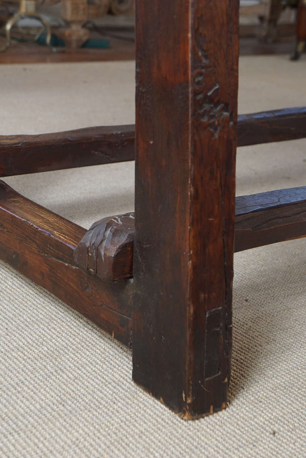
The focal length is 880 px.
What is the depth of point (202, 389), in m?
0.848
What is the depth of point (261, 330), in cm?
101.0
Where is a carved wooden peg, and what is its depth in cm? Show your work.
Position in the image: (108, 248)
Endpoints: (94, 274), (127, 213)
Apparent size = sqrt((127 - 94)^2 + (274 - 213)^2) = 69 px
True size: about 7.0 cm
Distance from the camera = focal length * true size / apparent size = 880 * 7.0 / 69 = 89.3 cm
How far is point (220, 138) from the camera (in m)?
0.794
